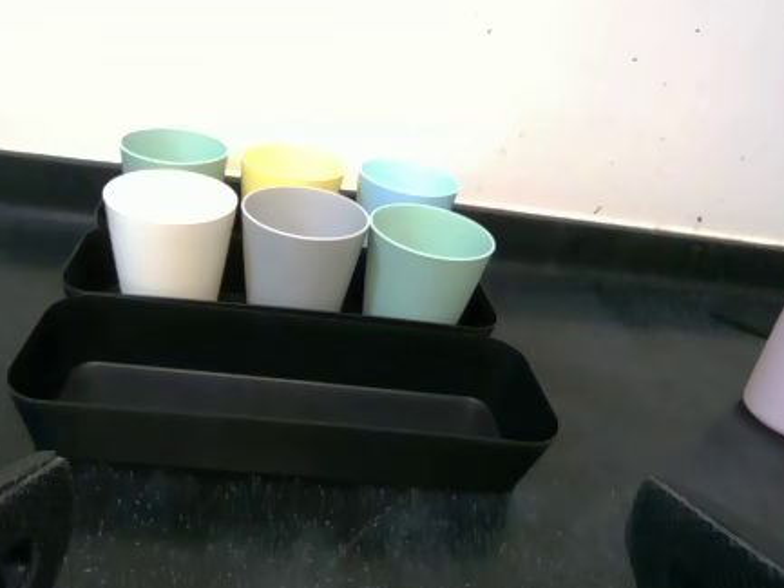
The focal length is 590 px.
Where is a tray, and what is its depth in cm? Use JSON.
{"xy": [158, 382], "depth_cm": 34.2}
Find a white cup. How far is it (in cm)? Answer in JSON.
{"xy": [171, 207], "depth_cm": 38.1}
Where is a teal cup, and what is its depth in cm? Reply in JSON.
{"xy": [402, 279], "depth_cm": 36.6}
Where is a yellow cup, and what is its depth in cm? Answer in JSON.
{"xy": [279, 165], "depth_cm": 47.3}
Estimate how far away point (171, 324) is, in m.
0.335
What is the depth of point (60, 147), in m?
0.499
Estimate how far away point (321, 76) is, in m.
0.470
